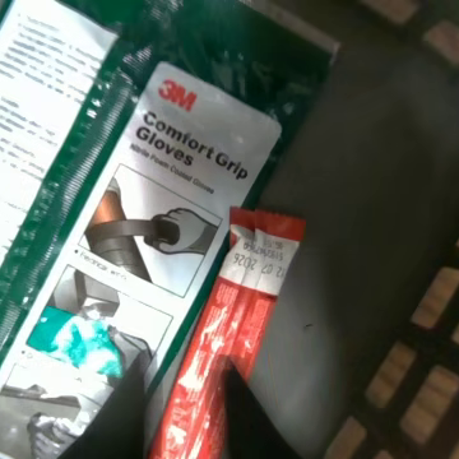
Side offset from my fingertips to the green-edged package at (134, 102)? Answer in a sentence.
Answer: The side-to-side move that centers the gripper on the green-edged package at (134, 102) is 2.2 cm to the left.
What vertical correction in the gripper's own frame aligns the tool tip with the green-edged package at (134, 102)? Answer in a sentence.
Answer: The up/down offset of the green-edged package at (134, 102) from the tool axis, in gripper coordinates, is 4.4 cm up.
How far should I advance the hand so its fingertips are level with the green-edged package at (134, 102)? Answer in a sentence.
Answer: The forward distance from the fingertips along the gripper's pointing direction to the green-edged package at (134, 102) is 10.9 cm.
